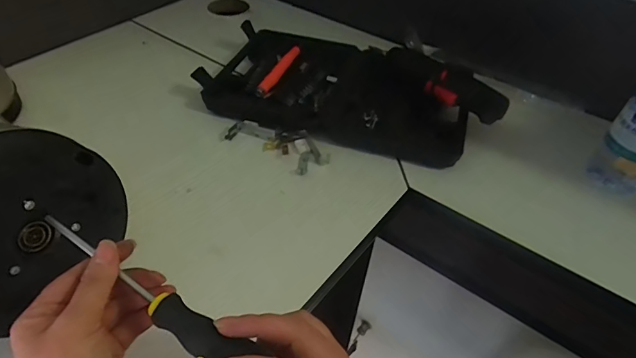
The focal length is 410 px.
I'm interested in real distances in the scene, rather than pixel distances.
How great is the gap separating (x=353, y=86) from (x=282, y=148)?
0.152 metres

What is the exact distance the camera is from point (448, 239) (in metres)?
0.508

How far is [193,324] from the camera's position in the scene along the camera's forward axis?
24.5 cm

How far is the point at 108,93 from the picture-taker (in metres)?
0.585

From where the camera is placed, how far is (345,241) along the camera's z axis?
0.423 metres

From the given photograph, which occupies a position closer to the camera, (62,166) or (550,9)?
(62,166)

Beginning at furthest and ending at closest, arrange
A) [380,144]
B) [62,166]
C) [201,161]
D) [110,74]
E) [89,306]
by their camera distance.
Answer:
[110,74]
[380,144]
[201,161]
[62,166]
[89,306]

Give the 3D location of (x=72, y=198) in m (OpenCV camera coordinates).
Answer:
(-0.193, 0.015, 0.316)

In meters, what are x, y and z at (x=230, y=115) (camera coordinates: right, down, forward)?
(-0.118, -0.084, 0.554)

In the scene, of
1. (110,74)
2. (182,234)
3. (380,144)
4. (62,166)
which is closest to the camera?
(62,166)

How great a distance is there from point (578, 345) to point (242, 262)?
0.411m

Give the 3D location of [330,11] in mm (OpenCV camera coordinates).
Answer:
(24, -326, 833)

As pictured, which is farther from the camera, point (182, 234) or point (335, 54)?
point (335, 54)

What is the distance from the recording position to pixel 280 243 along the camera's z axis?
0.417m

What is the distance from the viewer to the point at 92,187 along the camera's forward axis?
0.327 metres

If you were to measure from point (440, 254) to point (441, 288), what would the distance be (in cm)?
7.6

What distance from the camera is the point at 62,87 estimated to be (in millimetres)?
580

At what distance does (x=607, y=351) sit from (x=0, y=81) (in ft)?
2.605

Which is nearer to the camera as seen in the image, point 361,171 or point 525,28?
point 361,171

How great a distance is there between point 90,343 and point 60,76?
50.8cm

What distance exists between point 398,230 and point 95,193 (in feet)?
1.268

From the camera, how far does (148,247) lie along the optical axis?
1.299 ft

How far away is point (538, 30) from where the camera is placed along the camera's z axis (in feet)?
1.852
